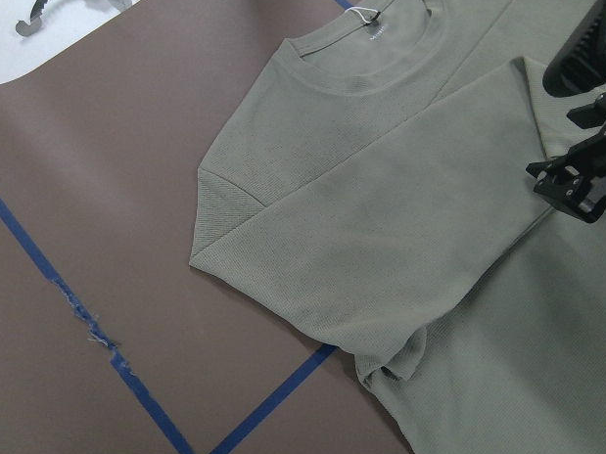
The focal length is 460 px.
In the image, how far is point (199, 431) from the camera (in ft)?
1.15

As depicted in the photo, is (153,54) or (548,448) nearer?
(548,448)

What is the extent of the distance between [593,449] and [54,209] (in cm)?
49.2

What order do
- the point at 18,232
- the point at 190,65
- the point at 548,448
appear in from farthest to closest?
1. the point at 190,65
2. the point at 18,232
3. the point at 548,448

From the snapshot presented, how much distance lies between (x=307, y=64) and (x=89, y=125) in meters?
0.22

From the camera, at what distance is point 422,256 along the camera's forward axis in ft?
1.30

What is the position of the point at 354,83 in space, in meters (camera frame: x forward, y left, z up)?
(0.459, -0.052, 0.144)

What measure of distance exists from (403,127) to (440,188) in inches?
2.76

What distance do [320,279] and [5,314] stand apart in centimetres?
26.7

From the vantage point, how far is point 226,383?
1.191 ft

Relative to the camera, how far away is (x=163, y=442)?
1.144ft

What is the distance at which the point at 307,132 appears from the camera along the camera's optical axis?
44.0cm

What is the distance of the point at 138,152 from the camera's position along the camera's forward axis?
433 millimetres

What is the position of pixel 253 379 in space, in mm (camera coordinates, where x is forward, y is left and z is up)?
(364, 40, -122)

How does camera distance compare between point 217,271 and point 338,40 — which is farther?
point 338,40

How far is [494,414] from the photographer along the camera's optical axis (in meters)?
0.35

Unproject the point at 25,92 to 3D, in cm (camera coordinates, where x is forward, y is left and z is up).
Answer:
(45.4, 27.5, 13.4)

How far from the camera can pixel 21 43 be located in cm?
60.4

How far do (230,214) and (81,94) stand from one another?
0.658ft

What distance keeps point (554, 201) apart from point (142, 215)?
342mm

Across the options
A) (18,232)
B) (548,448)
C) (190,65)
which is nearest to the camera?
(548,448)

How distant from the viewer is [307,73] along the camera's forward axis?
463 mm

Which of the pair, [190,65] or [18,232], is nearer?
[18,232]
